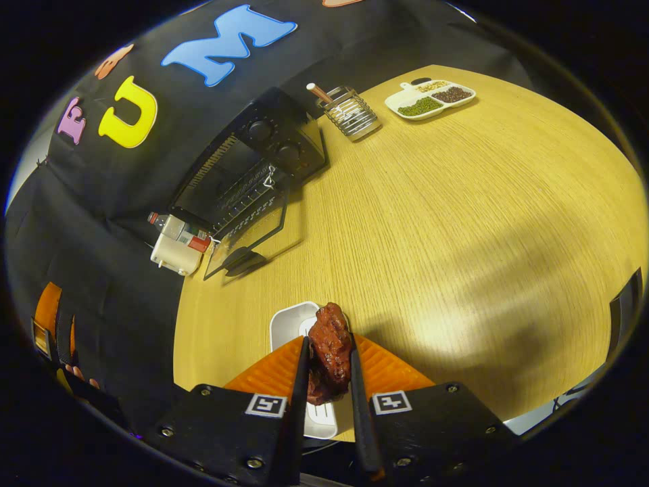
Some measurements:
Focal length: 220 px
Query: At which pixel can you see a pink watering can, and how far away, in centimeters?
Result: I can't see the pink watering can here.
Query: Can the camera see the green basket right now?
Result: Nope
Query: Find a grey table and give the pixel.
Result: I don't see a grey table.
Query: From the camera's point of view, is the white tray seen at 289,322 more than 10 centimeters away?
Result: Yep
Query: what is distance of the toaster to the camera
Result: 52.3 centimeters
